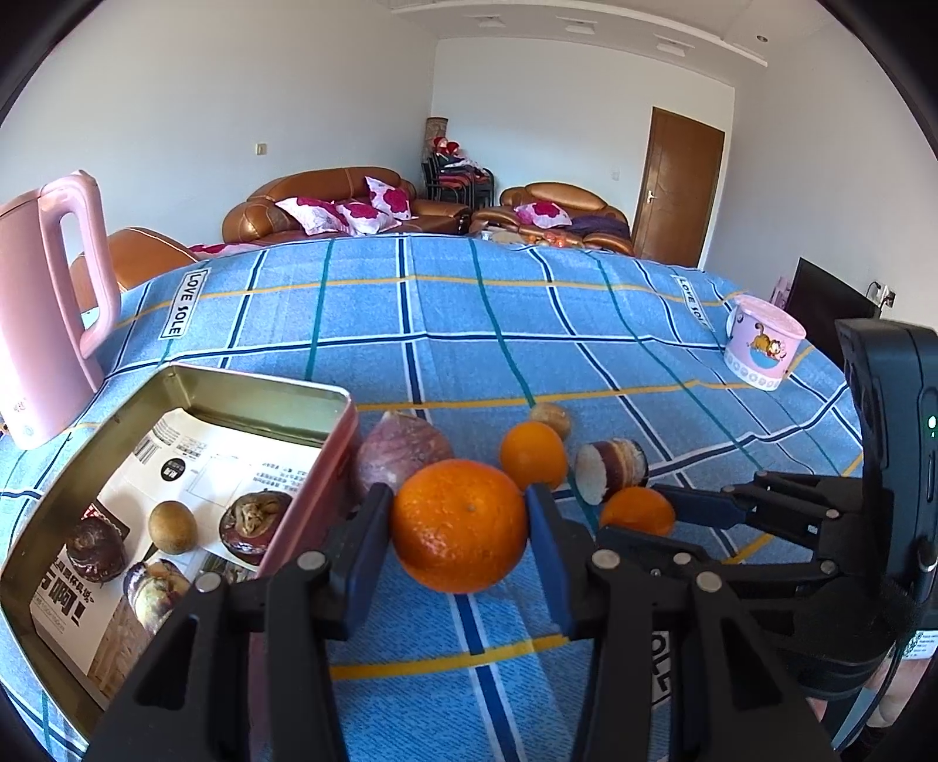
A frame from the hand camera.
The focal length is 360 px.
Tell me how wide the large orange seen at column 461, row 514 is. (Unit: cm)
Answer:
Approximately 4 centimeters.
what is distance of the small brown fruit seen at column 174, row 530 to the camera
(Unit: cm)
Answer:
Roughly 12 centimeters from the viewpoint.
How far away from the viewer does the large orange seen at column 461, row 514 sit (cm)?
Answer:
About 10 centimeters from the camera.
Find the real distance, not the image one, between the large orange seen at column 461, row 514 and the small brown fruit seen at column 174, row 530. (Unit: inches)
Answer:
I'd say 5 inches.
